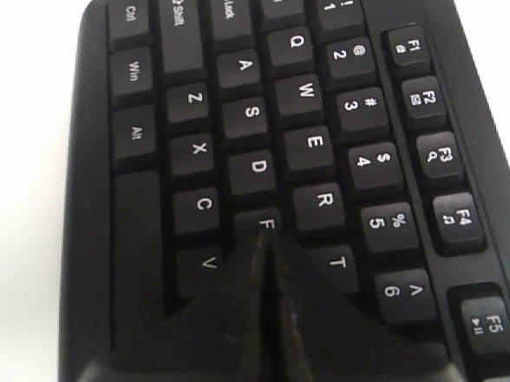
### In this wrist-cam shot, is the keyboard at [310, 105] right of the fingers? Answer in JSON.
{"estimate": true}

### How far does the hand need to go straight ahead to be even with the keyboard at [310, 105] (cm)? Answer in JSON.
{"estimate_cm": 3.7}

